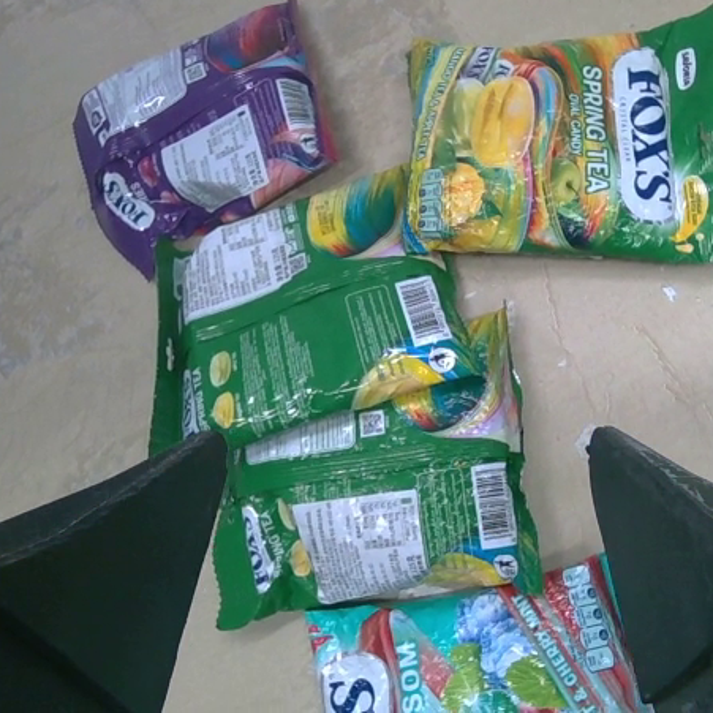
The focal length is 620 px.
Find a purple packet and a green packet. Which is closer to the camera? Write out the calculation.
Purple packet: at (195, 136), depth ~ 34.4 cm
Green packet: at (584, 147), depth ~ 30.0 cm
Comparison: 30.0 < 34.4
Closer: green packet
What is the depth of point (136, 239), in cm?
34.8
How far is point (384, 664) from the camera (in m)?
0.270
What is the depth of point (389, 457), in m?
0.282
